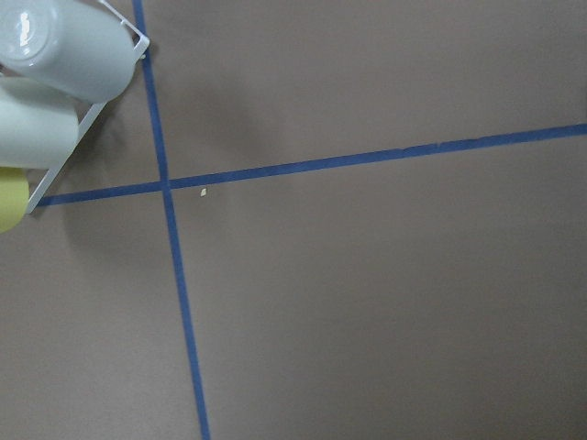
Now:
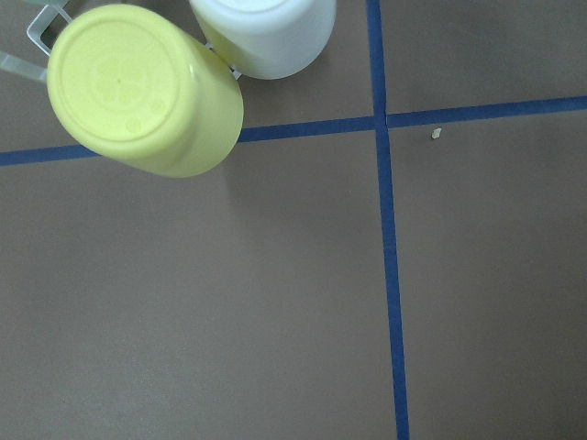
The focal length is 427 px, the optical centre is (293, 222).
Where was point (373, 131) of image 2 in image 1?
[161, 192]
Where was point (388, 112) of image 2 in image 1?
[170, 178]
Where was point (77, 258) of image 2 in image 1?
out of view
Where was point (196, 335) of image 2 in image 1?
[52, 339]
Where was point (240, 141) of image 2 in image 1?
[72, 201]
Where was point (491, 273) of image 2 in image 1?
[252, 295]
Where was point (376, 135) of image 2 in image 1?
[163, 194]
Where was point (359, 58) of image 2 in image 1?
[147, 140]
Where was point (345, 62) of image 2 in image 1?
[137, 144]
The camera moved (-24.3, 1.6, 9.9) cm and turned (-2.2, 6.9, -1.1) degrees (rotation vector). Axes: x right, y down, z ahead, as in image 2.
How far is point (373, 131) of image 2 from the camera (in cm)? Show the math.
Match in image 1: (161, 192)
Lens distortion: small
Corrected for the turn = (161, 192) rotated by (2.2, -6.9, 1.1) degrees = (102, 170)
Disparity in x = 102 - 373 = -271 px
Pixels from centre = 102 - 293 = -191 px
Depth = (focal length · move right - pixels from centre · move ahead) / disparity = (427 · (-24.3) - (-191) · 9.9) / (-271) = (-10376.1 - (-1890.9)) / (-271) = -8485.2 / (-271) = 31.3 cm
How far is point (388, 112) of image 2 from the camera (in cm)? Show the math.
Match in image 1: (170, 178)
Lens distortion: small
Corrected for the turn = (170, 178) rotated by (2.2, -6.9, 1.1) degrees = (112, 156)
Disparity in x = 112 - 388 = -276 px
Pixels from centre = 112 - 293 = -181 px
Depth = (focal length · move right - pixels from centre · move ahead) / disparity = (427 · (-24.3) - (-181) · 9.9) / (-276) = (-10376.1 - (-1791.9)) / (-276) = -8584.2 / (-276) = 31.1 cm
